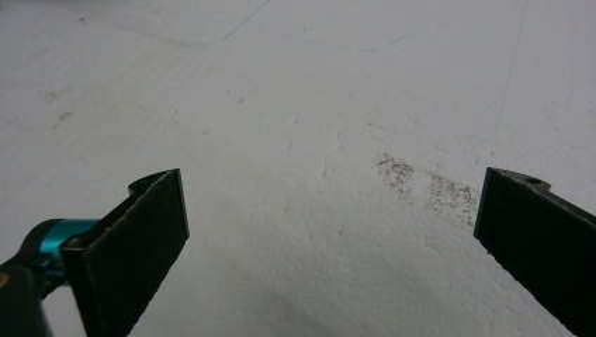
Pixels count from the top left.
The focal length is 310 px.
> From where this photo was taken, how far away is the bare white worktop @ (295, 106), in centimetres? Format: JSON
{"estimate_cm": 19.2}
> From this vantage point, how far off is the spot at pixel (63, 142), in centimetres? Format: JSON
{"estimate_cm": 19.8}
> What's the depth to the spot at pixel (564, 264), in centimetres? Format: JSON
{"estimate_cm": 6.7}
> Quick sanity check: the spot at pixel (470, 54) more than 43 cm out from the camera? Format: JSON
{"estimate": false}
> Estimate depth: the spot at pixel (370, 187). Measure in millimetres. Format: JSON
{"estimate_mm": 153}
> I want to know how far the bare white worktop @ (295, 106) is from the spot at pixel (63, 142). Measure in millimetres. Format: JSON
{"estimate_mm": 153}
